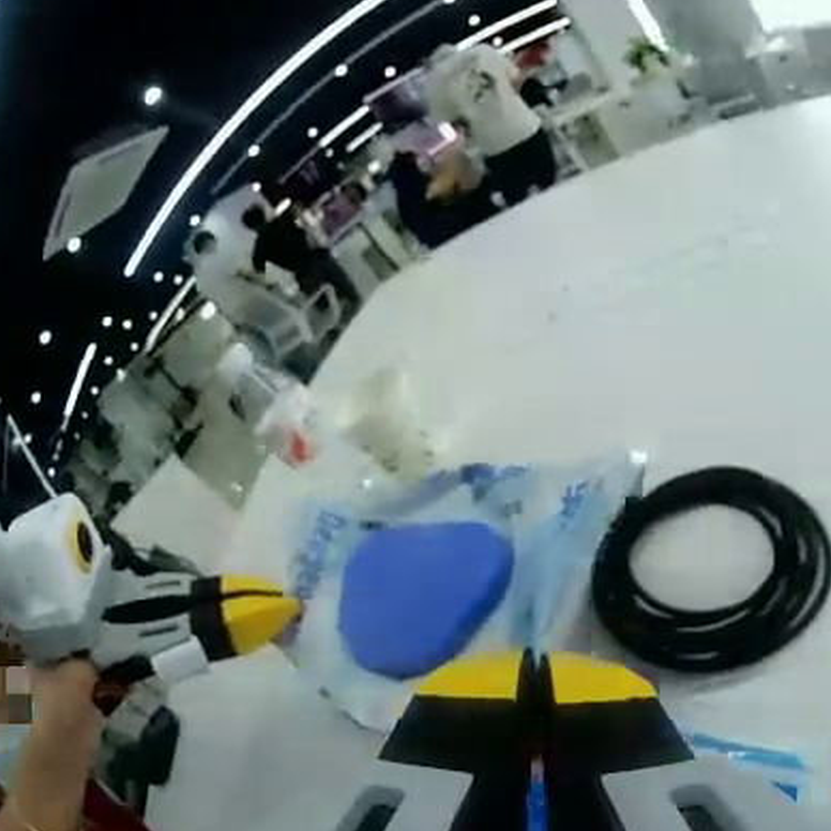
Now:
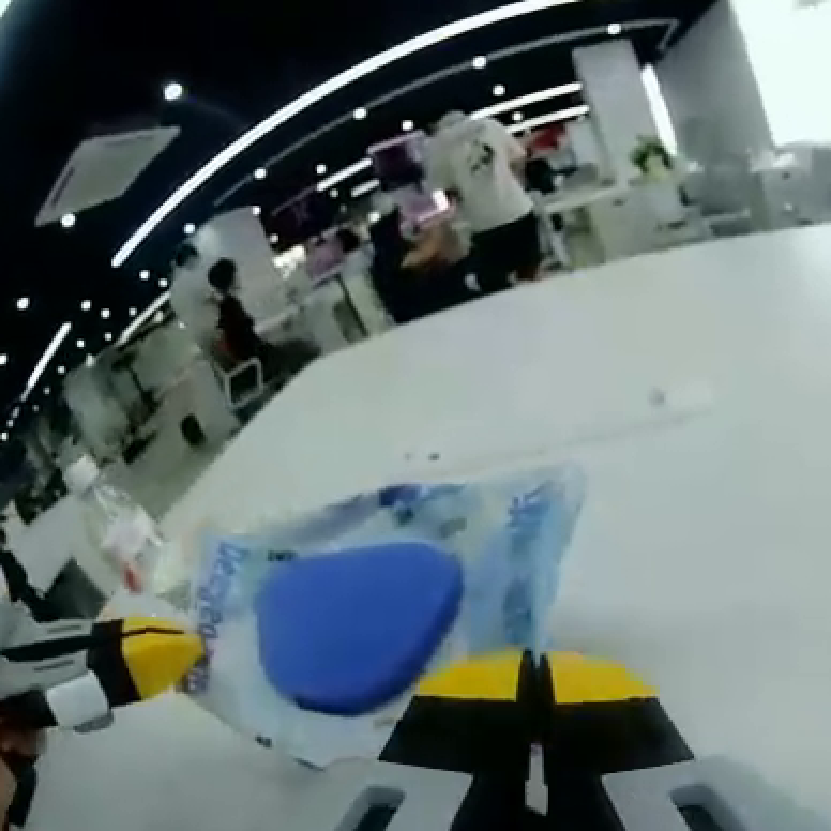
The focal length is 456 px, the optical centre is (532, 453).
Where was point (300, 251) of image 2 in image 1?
[316, 209]
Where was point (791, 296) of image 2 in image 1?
[811, 152]
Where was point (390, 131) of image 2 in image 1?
[377, 80]
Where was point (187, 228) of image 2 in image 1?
[192, 220]
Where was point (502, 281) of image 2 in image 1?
[525, 194]
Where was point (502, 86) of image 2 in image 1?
[476, 16]
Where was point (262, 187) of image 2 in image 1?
[258, 163]
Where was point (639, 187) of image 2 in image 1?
[641, 87]
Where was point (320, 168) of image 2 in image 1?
[311, 131]
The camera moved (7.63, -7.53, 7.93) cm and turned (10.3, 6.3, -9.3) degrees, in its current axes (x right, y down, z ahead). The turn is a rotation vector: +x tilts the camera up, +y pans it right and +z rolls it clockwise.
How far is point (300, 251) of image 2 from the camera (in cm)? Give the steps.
In image 1: (316, 209)
Lens distortion: too large to triangulate
Depth by eye ≈ 289.8 cm
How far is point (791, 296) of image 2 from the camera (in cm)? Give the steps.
In image 1: (811, 152)
Lens distortion: too large to triangulate
Depth by eye ≈ 45.2 cm
